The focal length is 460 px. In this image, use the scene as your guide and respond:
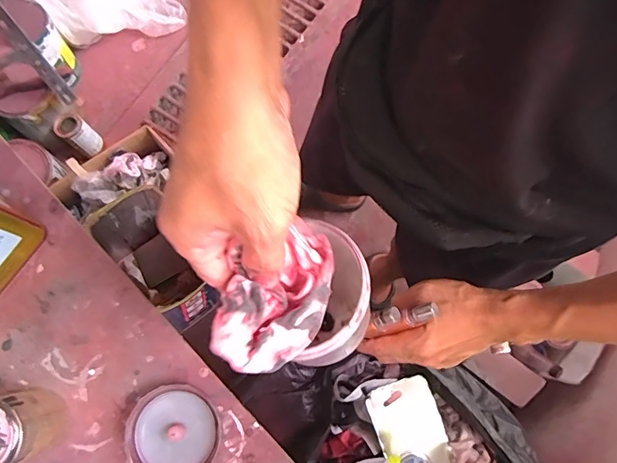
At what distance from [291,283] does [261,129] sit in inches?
4.86

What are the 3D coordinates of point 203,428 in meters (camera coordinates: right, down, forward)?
(-0.123, 0.230, 0.531)

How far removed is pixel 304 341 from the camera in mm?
295

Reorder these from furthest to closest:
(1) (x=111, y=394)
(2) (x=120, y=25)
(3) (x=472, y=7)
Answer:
1. (2) (x=120, y=25)
2. (1) (x=111, y=394)
3. (3) (x=472, y=7)

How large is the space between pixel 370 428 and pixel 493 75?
607 millimetres

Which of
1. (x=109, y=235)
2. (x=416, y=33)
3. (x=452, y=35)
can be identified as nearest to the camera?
(x=452, y=35)

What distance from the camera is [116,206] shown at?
25.70 inches

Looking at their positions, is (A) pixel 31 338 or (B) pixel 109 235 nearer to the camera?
(A) pixel 31 338

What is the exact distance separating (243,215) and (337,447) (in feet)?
2.019

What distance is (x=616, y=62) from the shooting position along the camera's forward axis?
23.0 cm

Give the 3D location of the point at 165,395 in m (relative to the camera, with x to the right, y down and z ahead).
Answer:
(-0.167, 0.193, 0.531)

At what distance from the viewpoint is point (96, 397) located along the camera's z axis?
1.768ft

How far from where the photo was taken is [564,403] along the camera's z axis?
1063 mm

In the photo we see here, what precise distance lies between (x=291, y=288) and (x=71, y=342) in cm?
38.6

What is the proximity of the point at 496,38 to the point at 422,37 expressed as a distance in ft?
0.236

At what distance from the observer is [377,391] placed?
0.700m

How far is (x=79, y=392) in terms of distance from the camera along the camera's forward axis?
54.0 cm

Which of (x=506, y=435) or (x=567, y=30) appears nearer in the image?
(x=567, y=30)

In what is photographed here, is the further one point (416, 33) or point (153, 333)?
point (153, 333)

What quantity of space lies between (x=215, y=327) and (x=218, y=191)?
86mm

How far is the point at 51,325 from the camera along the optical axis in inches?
21.97

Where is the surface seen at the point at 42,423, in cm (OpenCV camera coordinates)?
(-28.5, 20.5, 48.0)

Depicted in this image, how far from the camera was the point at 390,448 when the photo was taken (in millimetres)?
684
